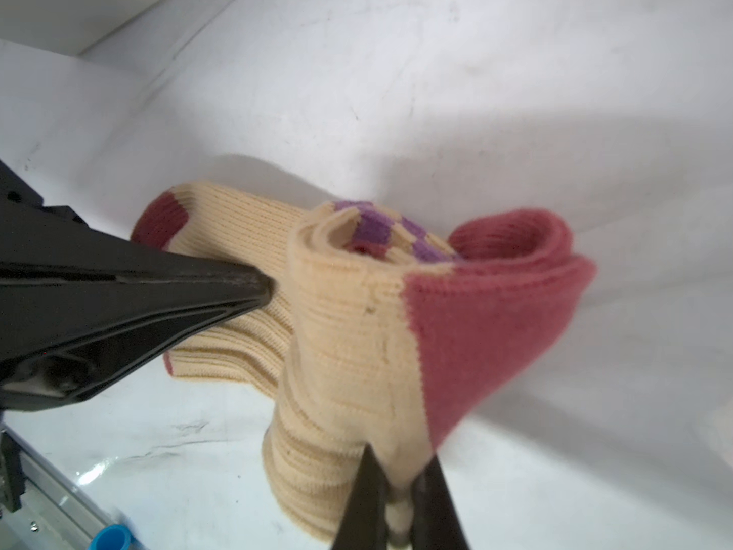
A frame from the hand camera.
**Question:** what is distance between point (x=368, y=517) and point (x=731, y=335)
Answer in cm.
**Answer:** 9.1 centimeters

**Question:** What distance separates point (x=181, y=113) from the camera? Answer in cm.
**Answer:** 14.1 centimeters

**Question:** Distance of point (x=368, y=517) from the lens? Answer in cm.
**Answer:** 6.7 centimeters

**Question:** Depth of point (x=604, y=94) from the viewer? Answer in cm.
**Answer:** 7.4 centimeters

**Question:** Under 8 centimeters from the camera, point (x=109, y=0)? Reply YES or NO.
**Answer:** NO

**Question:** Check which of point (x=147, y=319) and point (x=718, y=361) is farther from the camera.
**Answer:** point (x=147, y=319)

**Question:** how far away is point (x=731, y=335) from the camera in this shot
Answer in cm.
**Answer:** 7.3 centimeters

